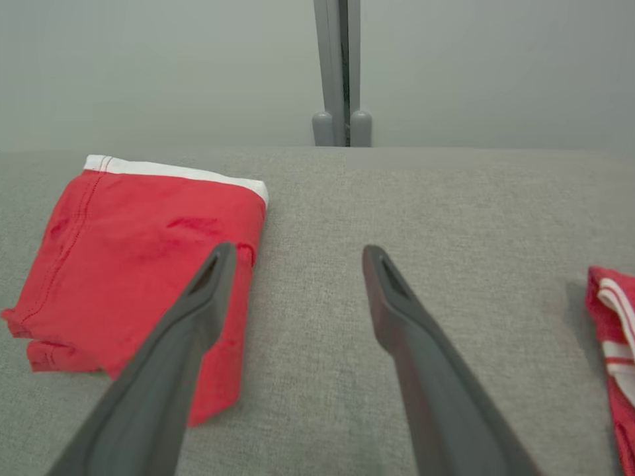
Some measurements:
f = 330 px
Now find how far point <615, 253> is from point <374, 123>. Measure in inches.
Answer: approx. 17.4in
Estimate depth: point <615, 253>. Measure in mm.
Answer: approx. 224mm
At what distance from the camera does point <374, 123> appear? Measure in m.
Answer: approx. 0.595m
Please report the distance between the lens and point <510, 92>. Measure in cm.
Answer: approx. 50.2cm
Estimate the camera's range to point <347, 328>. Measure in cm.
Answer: approx. 20.5cm
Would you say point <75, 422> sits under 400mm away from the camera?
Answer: yes
